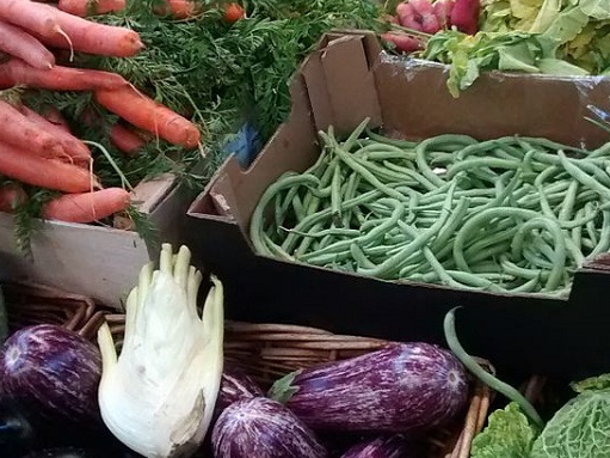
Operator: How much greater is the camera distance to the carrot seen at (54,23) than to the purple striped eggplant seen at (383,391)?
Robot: Around 8.6 inches.
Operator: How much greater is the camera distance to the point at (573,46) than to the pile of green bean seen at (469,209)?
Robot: Around 7.2 inches.
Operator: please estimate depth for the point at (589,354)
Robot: Around 38.5 inches.
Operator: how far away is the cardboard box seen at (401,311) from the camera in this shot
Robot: Around 39.3 inches.
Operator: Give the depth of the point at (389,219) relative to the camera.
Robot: Around 43.2 inches.
